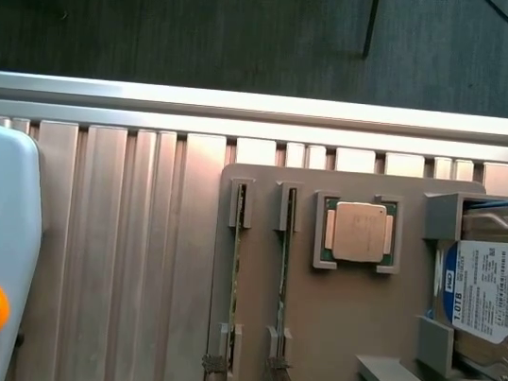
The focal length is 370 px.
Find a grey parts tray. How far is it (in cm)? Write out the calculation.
Location: (354, 309)
Edges: (212, 288), (430, 305)
Apparent span = sqrt((430 - 212)^2 + (305 - 288)^2) = 219 px
True span: about 16.9 cm
Distance = focal length * true span / apparent span = 370 * 16.9 / 219 = 28.6 cm
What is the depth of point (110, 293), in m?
0.29
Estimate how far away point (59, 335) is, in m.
0.29
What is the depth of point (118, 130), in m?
0.30
